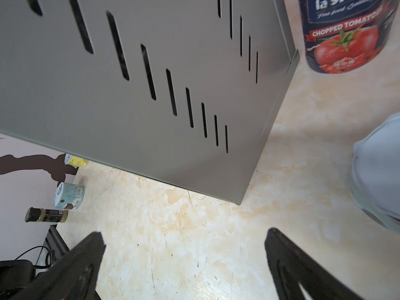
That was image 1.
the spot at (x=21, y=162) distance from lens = 55 cm
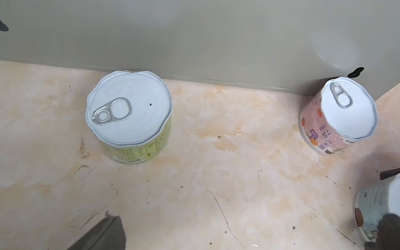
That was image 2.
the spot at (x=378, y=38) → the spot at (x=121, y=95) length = 26 cm
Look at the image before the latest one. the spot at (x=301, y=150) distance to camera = 21 cm
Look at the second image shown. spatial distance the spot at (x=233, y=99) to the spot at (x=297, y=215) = 15 cm
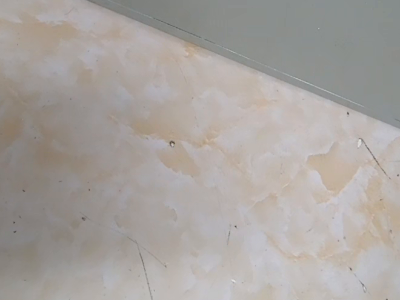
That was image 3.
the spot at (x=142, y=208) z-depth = 24 cm
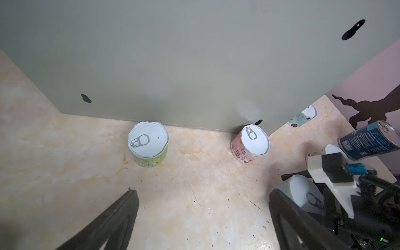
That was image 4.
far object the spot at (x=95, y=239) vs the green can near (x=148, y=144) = the green can near (x=148, y=144)
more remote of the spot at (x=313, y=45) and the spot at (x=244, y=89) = the spot at (x=244, y=89)
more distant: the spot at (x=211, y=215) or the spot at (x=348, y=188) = the spot at (x=211, y=215)
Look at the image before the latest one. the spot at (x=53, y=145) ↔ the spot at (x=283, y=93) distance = 16 cm
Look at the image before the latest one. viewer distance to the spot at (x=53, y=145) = 22 cm
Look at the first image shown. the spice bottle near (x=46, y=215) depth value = 51 cm
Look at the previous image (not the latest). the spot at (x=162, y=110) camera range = 25 cm
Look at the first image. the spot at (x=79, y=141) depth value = 8 cm
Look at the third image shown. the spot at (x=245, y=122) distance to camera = 27 cm
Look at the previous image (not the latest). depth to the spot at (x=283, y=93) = 29 cm
